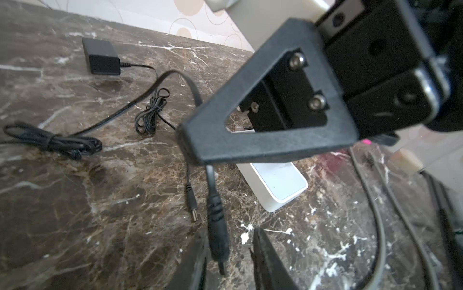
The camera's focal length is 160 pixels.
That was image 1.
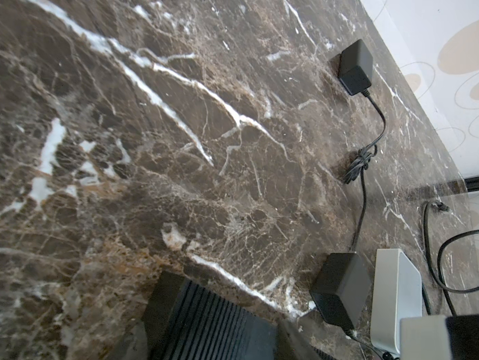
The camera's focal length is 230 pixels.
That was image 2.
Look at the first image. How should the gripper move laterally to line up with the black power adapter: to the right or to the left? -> left
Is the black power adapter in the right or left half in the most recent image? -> right
